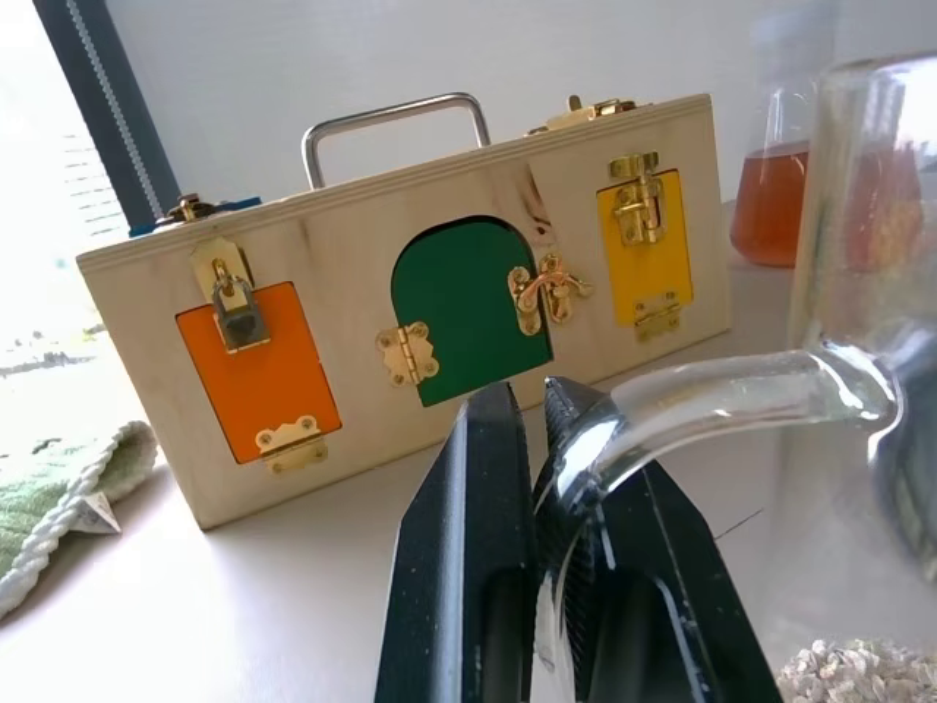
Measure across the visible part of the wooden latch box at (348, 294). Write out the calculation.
True span ≈ 30.0 cm
Endpoints: (130, 379), (715, 154)
Apparent span = √((715 - 130)² + (379 - 154)²) = 627 px
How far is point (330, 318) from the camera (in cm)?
25.3
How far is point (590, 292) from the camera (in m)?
0.295
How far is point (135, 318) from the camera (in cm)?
22.9
